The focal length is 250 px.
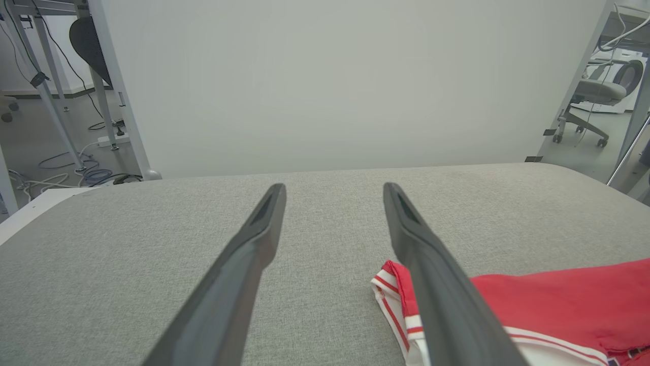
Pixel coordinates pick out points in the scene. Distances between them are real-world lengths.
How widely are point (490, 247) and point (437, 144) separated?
48.2 cm

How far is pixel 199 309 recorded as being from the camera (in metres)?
0.057

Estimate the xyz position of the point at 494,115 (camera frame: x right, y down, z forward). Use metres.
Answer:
(0.488, -0.169, 0.703)

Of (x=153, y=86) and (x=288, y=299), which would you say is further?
(x=153, y=86)

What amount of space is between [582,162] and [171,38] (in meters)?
2.445

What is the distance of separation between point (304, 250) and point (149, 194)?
0.922 ft

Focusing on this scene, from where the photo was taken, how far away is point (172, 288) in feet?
0.790

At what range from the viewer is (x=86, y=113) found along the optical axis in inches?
75.45

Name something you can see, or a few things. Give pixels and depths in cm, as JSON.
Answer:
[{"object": "office chair", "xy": [593, 96], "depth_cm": 179.6}, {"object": "garment", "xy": [559, 300], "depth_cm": 23.0}]

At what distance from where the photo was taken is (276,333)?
0.210 m

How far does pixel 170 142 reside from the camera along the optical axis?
2.162 feet

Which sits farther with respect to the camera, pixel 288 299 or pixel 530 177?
pixel 530 177

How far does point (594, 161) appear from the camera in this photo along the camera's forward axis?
1678 mm

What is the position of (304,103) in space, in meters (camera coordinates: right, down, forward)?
(-0.050, -0.182, 0.638)

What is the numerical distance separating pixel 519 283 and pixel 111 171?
1563 mm

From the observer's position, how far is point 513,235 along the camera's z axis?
32.6cm

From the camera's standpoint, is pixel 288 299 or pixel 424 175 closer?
pixel 288 299

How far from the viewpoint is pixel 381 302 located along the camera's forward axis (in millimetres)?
231
